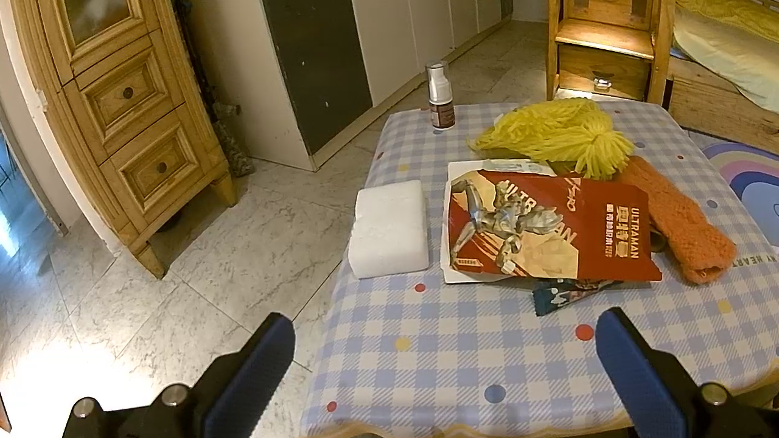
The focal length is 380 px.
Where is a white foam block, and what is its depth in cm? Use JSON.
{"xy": [391, 227], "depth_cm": 33.9}
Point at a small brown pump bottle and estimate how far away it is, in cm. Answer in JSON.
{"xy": [441, 99], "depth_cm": 49.6}
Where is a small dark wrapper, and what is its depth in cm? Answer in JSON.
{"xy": [567, 294], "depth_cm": 28.1}
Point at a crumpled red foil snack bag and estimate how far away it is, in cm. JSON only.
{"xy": [549, 224], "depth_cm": 28.5}
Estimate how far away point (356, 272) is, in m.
0.329
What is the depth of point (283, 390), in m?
0.676
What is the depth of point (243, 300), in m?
0.862
